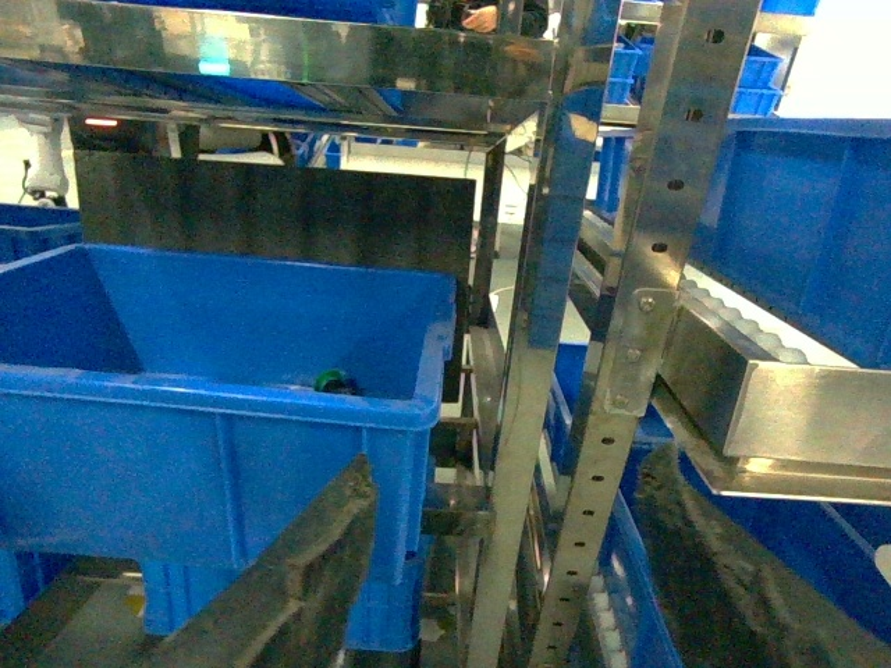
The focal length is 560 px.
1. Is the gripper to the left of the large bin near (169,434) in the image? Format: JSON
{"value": false}
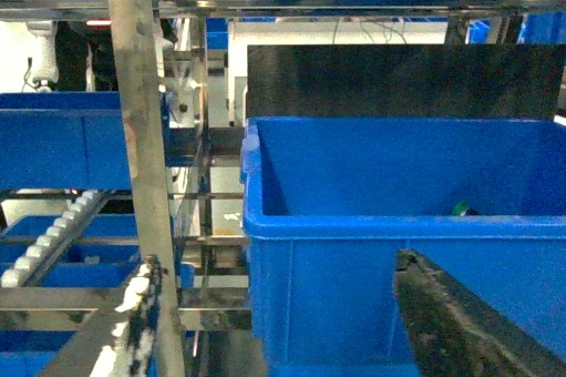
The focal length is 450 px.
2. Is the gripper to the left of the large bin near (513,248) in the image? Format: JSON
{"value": true}
